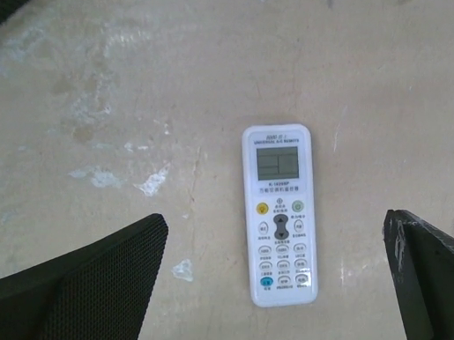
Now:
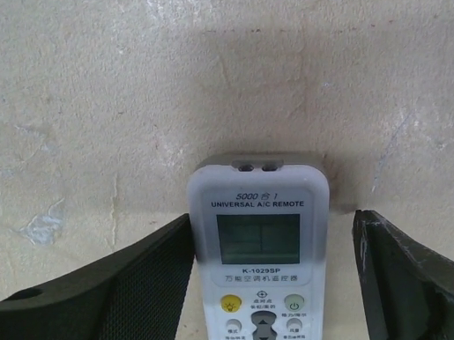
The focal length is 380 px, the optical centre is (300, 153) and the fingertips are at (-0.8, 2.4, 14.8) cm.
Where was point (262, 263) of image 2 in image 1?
[279, 178]
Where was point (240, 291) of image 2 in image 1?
[267, 200]
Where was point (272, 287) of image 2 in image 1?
[285, 195]
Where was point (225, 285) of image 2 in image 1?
[259, 195]
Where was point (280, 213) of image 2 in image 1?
[288, 146]
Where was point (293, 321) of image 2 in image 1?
[298, 222]
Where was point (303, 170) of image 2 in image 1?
[297, 125]
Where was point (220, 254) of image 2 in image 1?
[257, 173]
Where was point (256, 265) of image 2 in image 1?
[276, 180]
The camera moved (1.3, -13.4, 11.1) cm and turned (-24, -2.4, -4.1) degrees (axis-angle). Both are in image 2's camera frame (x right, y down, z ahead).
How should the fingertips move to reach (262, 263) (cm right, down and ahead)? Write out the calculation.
Match in image 1: (279, 178)
Lens distortion: small
Without the rotation = (279, 178) rotated by (24, 2.4, 4.1) degrees = (299, 12)
Parallax in y = 12 - 263 = -251 px
Pixels from centre = 12 - 153 = -141 px
Depth = (focal length × move down - pixels from centre × move ahead) / parallax = (380 × (-13.4) - (-141) × 11.1) / (-251) = (-5092 - (-1565.1)) / (-251) = -3526.9 / (-251) = 14.1 cm
Right of the camera = (x - centre x) × depth / focal length = (262 - 300) × 14.1 / 380 = -1.4 cm
Down from the camera = (y - centre y) × depth / focal length = (263 - 153) × 14.1 / 380 = 4.1 cm
Offset = (right, down, depth) - fingertips = (-1.4, 4.1, 14.1) - (-0.8, 2.4, 14.8) = (-0.6, 1.7, -0.7) cm
If I closed now, would that point be between the fingertips? yes
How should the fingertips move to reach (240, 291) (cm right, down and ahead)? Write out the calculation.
Match in image 1: (267, 200)
Lens distortion: small
Without the rotation = (267, 200) rotated by (24, 2.4, 4.1) degrees = (285, 35)
Parallax in y = 35 - 291 = -256 px
Pixels from centre = 35 - 153 = -118 px
Depth = (focal length × move down - pixels from centre × move ahead) / parallax = (380 × (-13.4) - (-118) × 11.1) / (-256) = (-5092 - (-1309.8)) / (-256) = -3782.2 / (-256) = 14.8 cm
Right of the camera = (x - centre x) × depth / focal length = (240 - 300) × 14.8 / 380 = -2.3 cm
Down from the camera = (y - centre y) × depth / focal length = (291 - 153) × 14.8 / 380 = 5.4 cm
Offset = (right, down, depth) - fingertips = (-2.3, 5.4, 14.8) - (-0.8, 2.4, 14.8) = (-1.5, 3.0, 0.0) cm
If I closed now, would that point be between the fingertips? no
